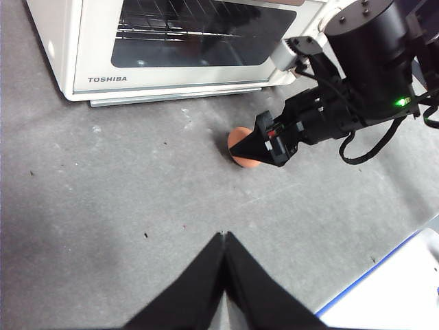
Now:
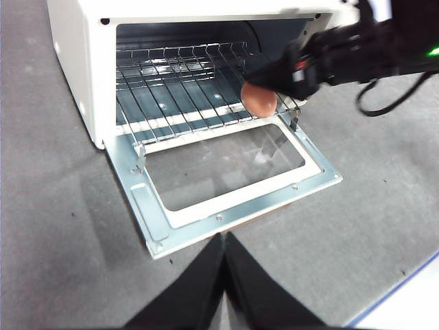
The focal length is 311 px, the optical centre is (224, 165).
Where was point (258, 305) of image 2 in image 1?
on the gripper
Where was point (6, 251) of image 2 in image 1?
out of view
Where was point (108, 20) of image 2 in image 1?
out of view
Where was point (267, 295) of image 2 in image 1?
on the gripper
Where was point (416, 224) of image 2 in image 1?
[386, 214]
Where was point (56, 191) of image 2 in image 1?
[12, 144]
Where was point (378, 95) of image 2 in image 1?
hidden
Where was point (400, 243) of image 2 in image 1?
[371, 231]
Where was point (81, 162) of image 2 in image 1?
[44, 114]
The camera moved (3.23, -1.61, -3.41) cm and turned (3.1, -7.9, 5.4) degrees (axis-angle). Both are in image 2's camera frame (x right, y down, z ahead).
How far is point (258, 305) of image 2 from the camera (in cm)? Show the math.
In image 1: it moves with the camera, so can't triangulate
Depth ≈ 7.1 cm
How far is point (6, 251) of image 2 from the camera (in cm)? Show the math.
In image 1: out of view, so can't triangulate
Depth ≈ 31.6 cm
